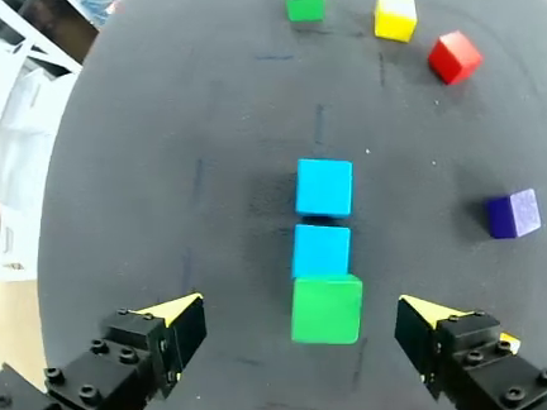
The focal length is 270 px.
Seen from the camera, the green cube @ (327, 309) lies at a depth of 0.111 m.
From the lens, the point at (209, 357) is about 0.174 m away.
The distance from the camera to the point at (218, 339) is 0.175 m.
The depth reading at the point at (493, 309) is 0.142 m.
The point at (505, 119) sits 0.156 m from the camera.
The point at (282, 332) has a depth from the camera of 0.168 m.
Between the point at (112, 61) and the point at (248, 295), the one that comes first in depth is the point at (248, 295).
